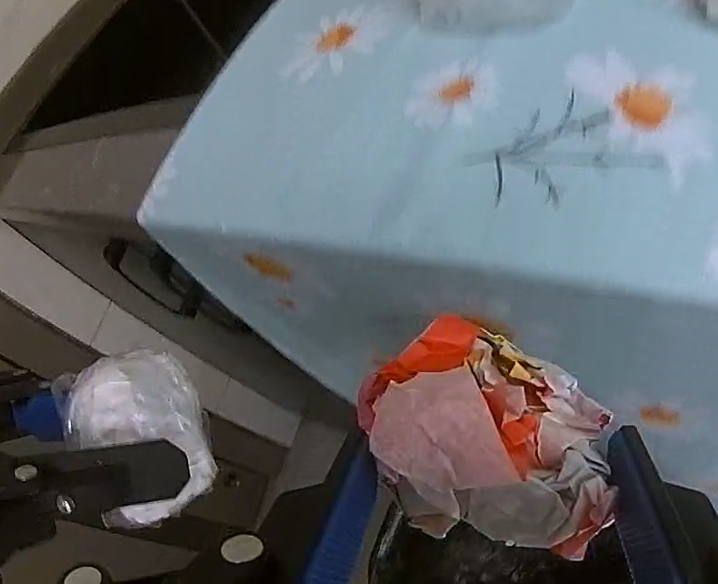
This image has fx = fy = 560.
Depth order question: does pixel x=500, y=398 come after pixel x=248, y=562 going away from the camera?
=> yes
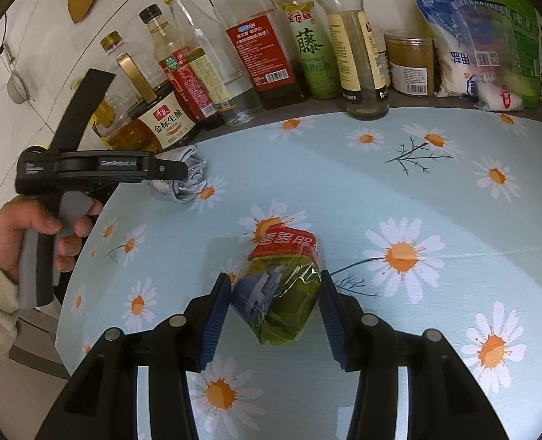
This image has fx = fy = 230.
Depth order question: does pixel x=294, y=318 come after pixel x=90, y=317 going away from the camera?
=> no
